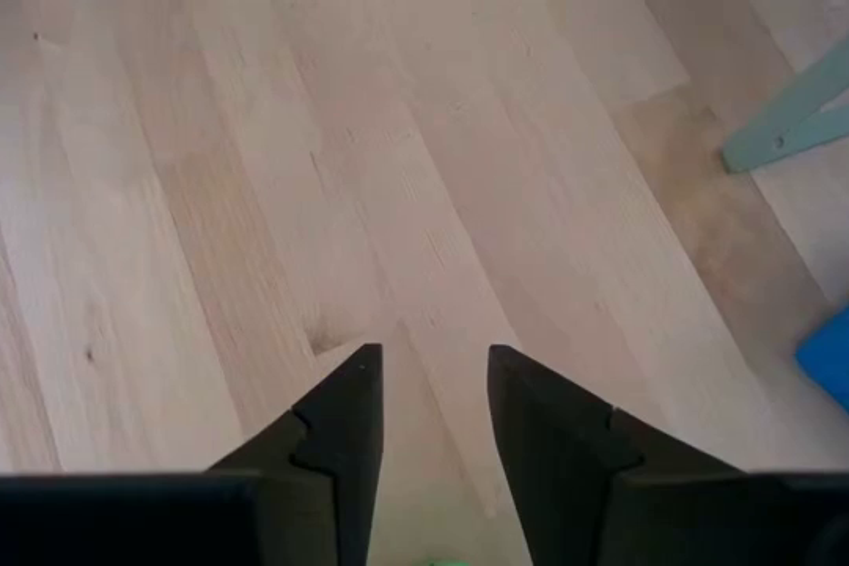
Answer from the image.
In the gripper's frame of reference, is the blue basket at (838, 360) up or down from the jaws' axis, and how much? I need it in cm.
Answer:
Down 4.8 cm.
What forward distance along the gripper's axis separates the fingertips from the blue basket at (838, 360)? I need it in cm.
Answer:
8.8 cm.
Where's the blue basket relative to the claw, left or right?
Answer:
Right.
